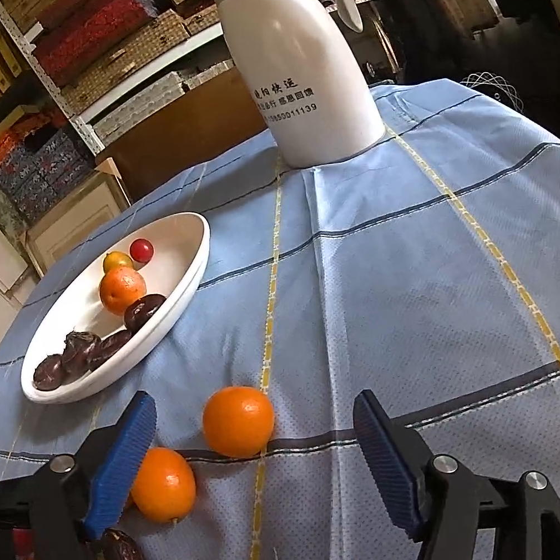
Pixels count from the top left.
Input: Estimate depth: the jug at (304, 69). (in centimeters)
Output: 29.6 centimeters
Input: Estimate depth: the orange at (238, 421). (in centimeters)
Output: 15.4 centimeters
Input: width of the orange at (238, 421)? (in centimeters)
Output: 3.6 centimeters
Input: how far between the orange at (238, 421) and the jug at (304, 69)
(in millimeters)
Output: 342 millimeters
